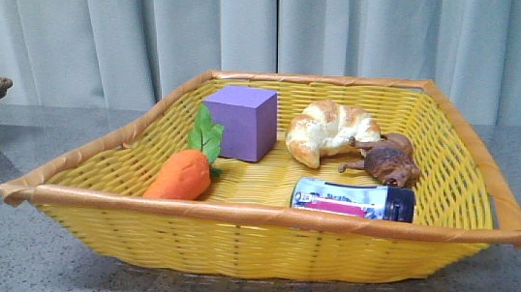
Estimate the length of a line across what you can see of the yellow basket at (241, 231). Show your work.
True span ≈ 29.3 cm
Edge pixels: (43, 165), (508, 188)
Span in the image = √((508 - 43)² + (188 - 165)²) = 466 px
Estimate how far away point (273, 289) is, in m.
0.30
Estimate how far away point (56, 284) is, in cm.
30.5
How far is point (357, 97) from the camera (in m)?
0.58
